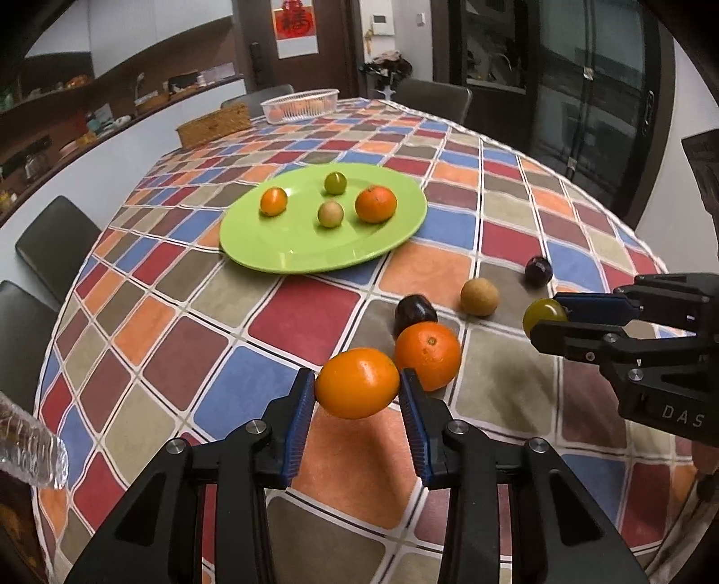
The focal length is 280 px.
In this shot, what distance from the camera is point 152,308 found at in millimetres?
221

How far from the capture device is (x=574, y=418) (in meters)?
0.128

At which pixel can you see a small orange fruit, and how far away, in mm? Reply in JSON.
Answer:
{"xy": [357, 383], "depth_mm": 108}

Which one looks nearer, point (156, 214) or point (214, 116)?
point (156, 214)

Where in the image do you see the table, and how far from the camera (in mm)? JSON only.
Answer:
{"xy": [584, 252], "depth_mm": 231}

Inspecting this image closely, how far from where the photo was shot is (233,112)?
0.675 metres

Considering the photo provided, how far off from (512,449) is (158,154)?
216.3cm

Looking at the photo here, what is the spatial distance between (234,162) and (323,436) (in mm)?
546

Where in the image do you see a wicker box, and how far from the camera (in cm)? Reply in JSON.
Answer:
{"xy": [214, 125], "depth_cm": 67.4}

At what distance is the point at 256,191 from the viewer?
31.2 centimetres

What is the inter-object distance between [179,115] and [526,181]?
1978mm

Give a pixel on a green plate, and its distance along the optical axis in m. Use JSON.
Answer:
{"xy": [288, 252], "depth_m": 0.239}

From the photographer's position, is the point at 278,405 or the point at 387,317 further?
the point at 387,317

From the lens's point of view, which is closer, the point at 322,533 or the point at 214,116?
the point at 322,533

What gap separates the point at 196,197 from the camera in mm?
378

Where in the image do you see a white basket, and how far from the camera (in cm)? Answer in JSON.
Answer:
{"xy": [300, 104], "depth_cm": 66.5}

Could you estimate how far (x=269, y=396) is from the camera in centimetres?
16.1

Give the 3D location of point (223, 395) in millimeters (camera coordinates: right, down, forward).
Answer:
(-88, 60, 162)

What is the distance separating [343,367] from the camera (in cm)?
11.2

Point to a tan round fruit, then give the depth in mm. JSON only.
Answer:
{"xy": [479, 297], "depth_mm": 175}

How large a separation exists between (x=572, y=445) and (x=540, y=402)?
0.128 feet

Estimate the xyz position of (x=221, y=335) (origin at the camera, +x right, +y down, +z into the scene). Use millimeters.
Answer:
(-104, 23, 195)

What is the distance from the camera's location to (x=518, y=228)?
258 millimetres
